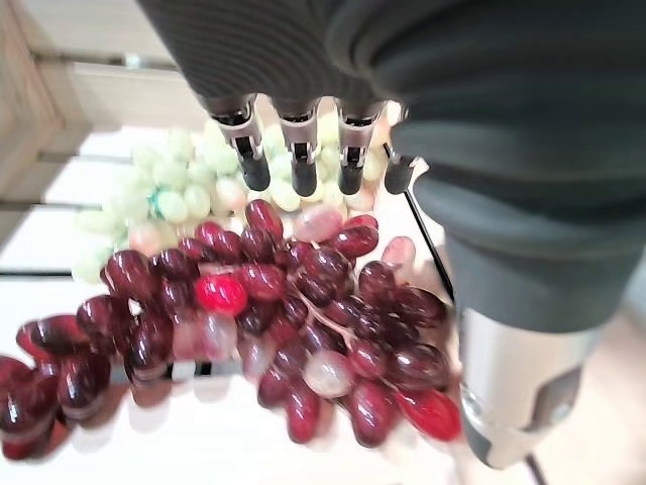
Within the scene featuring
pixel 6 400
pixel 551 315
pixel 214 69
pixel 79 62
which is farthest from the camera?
pixel 79 62

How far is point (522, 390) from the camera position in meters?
0.071

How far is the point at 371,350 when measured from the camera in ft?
0.585

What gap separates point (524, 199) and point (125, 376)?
0.784 feet

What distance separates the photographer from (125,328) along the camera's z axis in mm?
193

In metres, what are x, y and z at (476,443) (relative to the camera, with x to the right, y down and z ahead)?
(0.041, 0.050, 0.088)

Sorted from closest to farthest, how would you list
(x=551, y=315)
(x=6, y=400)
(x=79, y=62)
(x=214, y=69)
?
1. (x=551, y=315)
2. (x=214, y=69)
3. (x=6, y=400)
4. (x=79, y=62)

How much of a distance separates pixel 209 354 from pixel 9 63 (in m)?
0.353

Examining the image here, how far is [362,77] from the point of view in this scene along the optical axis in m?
0.074

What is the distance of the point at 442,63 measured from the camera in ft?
0.177

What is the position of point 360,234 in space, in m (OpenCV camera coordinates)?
(0.022, -0.019, 0.219)

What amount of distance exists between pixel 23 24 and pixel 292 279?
378 millimetres

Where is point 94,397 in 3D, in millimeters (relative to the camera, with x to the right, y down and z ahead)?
(-135, 77, 181)

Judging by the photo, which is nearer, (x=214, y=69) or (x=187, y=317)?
(x=214, y=69)

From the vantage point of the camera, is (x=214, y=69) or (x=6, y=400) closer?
(x=214, y=69)

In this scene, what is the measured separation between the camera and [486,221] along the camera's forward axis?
0.197ft

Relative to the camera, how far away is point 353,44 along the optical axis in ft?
0.202

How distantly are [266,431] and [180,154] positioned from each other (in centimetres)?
24.6

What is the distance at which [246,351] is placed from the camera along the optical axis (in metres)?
0.202

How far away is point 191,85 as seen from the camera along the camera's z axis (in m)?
0.091

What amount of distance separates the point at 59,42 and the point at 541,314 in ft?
1.569

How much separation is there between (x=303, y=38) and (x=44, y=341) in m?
0.215

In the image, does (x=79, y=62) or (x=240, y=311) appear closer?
(x=240, y=311)
